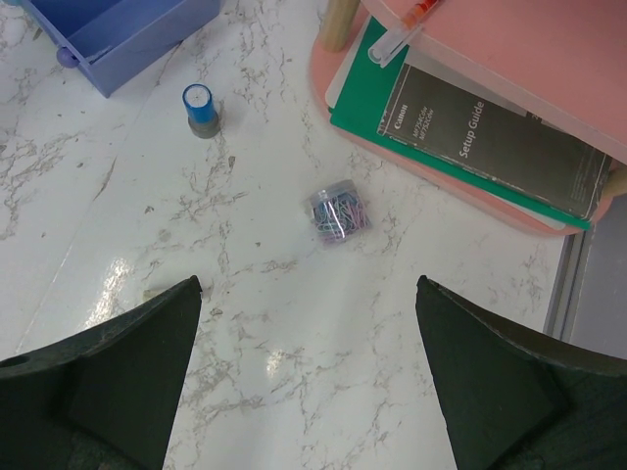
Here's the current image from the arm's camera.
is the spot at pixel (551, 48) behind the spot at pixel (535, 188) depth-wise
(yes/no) No
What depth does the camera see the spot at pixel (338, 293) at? 41.3 cm
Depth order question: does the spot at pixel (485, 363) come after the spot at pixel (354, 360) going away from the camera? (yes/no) No
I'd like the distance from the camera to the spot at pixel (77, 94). 40.6 cm
